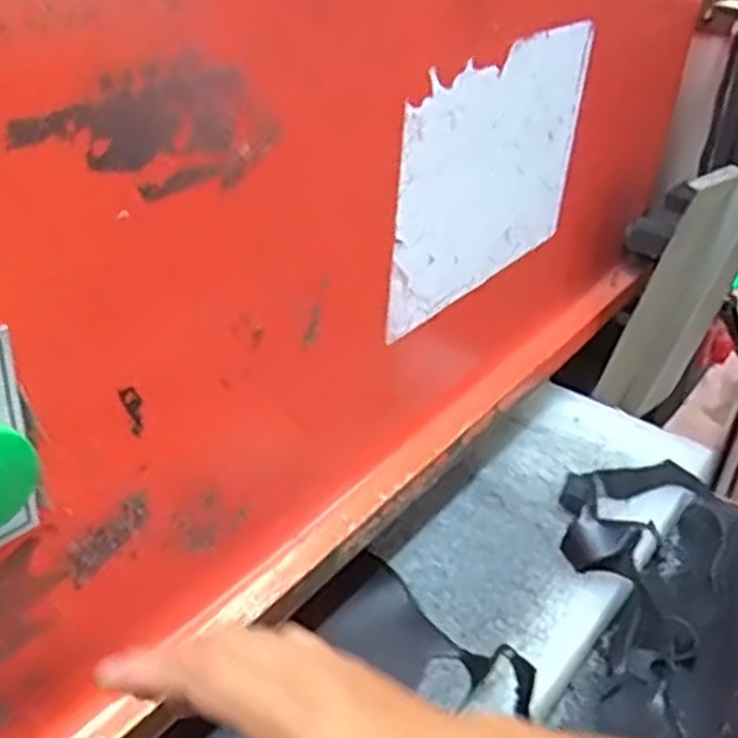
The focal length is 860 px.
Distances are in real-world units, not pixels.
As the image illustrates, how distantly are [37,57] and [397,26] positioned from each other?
0.659 ft

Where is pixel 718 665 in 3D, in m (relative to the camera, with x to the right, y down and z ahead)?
(0.237, 0.201, 0.587)

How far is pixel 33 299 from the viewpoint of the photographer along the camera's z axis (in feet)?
1.002

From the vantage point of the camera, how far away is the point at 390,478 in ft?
1.929

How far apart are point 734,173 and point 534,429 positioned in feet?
0.933

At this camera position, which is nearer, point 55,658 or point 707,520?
point 55,658

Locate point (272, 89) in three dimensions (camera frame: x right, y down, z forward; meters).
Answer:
(-0.041, -0.119, 0.364)

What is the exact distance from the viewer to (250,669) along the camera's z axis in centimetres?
33.9

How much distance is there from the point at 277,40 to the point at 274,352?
0.157m

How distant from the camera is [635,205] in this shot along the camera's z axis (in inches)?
34.35

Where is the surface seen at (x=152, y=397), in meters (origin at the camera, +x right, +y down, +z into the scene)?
(-0.094, 0.012, 0.376)

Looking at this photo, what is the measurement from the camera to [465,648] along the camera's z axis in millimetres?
555

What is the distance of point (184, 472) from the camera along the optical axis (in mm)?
418

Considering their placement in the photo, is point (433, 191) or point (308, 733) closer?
point (308, 733)

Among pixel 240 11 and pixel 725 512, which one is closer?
pixel 240 11

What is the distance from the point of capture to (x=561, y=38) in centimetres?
57.3

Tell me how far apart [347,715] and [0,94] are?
0.816 ft

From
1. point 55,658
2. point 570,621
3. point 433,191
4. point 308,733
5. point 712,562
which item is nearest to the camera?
point 308,733

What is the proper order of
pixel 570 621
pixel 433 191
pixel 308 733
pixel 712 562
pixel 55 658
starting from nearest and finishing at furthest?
pixel 308 733
pixel 55 658
pixel 433 191
pixel 570 621
pixel 712 562

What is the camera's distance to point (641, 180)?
85.4 centimetres

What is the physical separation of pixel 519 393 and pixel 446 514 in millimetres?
128

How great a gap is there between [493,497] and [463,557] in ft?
0.258

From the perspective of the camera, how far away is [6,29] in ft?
0.847
